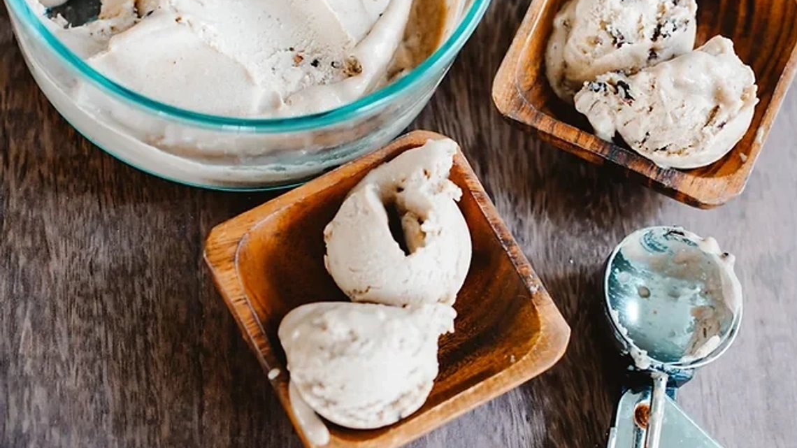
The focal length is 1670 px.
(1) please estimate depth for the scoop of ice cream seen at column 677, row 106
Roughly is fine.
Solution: That's 59 cm.
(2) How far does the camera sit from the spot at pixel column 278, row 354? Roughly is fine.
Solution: Somewhere near 55 cm.
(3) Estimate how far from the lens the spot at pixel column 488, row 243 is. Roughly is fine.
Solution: Around 57 cm.
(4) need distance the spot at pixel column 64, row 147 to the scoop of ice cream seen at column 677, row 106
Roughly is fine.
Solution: Roughly 22 cm.
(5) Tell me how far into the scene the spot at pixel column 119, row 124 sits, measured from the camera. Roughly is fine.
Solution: Looks like 57 cm.
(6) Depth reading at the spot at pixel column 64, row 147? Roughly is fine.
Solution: Around 60 cm.
